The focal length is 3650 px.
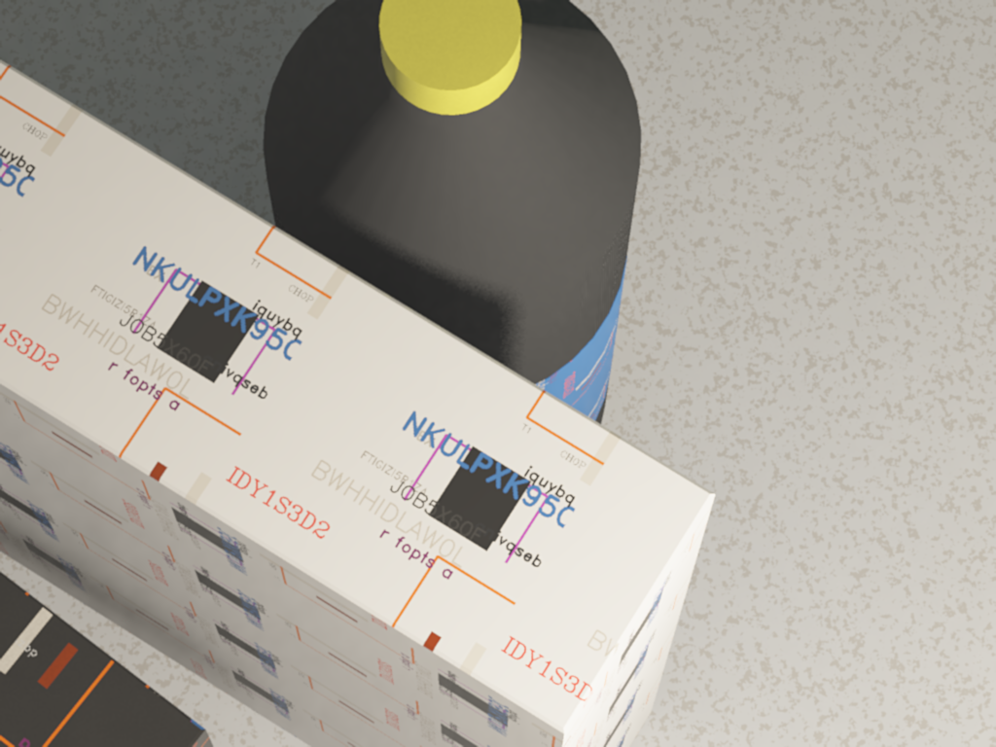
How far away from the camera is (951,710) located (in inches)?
41.30

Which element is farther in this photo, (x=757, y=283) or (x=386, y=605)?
(x=757, y=283)

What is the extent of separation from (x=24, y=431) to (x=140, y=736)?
176 mm

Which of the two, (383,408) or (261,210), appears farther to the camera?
(261,210)

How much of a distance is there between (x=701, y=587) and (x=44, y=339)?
0.328 meters

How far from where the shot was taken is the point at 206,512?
30.30 inches

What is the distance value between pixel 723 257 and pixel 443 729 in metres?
0.267

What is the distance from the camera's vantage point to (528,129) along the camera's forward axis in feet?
2.631

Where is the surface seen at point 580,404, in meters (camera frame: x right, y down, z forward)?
(0.022, 0.008, 0.975)

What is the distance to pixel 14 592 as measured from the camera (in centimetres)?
98.2

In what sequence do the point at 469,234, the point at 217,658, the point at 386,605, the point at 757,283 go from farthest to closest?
the point at 757,283, the point at 217,658, the point at 469,234, the point at 386,605

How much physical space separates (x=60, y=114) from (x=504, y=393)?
11.4cm

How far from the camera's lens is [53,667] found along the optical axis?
97.7 cm

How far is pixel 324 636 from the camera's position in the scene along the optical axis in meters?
0.833

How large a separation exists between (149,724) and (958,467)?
25.5 cm

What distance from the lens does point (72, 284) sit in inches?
30.73

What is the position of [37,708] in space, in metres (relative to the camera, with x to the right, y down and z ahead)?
(-0.123, 0.089, 0.974)

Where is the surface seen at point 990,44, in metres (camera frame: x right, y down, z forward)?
(0.149, -0.099, 1.100)

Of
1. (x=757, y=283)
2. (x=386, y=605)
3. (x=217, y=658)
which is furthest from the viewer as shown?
(x=757, y=283)

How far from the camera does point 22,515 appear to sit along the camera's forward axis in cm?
95.3

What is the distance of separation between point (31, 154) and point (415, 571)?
124 millimetres

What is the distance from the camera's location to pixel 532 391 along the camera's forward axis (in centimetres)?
77.5
